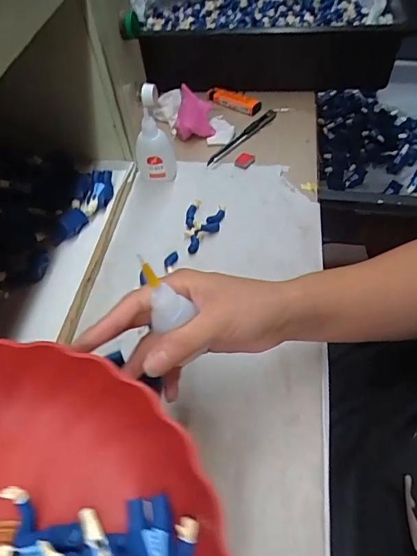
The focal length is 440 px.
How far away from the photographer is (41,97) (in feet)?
1.626

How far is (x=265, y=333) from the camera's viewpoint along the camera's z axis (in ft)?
0.946

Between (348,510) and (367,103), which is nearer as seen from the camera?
(348,510)

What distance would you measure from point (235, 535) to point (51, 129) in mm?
493

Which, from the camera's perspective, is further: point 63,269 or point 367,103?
point 367,103

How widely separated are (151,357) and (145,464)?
60mm

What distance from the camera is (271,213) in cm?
48.2

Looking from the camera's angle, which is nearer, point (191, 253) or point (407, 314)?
point (407, 314)

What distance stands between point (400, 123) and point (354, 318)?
75.8 centimetres

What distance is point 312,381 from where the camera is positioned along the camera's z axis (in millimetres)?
361

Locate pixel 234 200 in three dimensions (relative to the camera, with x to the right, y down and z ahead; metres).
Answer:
(0.029, -0.087, 0.491)

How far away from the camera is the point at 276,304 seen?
0.288 m

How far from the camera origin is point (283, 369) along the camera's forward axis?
375 mm

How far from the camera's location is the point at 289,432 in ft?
1.111

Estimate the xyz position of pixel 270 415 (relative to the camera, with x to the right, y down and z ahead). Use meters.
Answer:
(0.049, 0.109, 0.347)

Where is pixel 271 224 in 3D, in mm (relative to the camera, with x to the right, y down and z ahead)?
(67, -58, 469)

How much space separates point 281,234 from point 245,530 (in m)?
0.275

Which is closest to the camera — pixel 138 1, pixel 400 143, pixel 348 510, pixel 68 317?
pixel 348 510

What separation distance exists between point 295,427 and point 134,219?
0.891 ft

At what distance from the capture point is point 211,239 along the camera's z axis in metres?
0.464

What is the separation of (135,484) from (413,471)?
162 mm

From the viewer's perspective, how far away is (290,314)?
29.2 centimetres

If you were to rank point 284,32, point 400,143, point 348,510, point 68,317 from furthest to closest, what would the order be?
1. point 400,143
2. point 284,32
3. point 68,317
4. point 348,510
